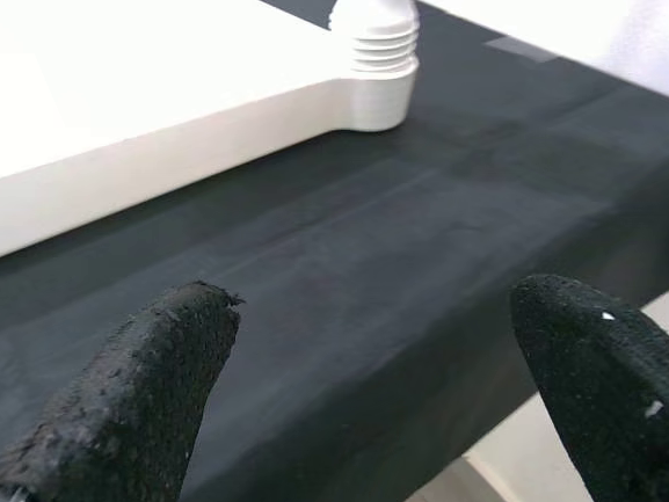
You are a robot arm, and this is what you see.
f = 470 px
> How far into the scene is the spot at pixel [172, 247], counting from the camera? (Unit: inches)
8.8 in.
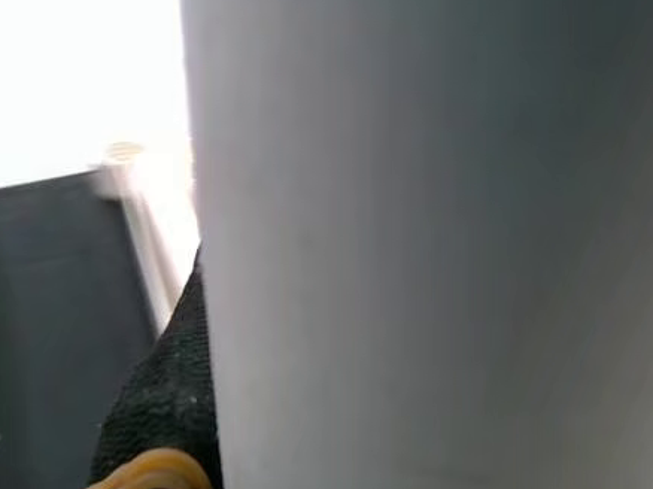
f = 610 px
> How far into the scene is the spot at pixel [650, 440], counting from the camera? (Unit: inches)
2.4 in.
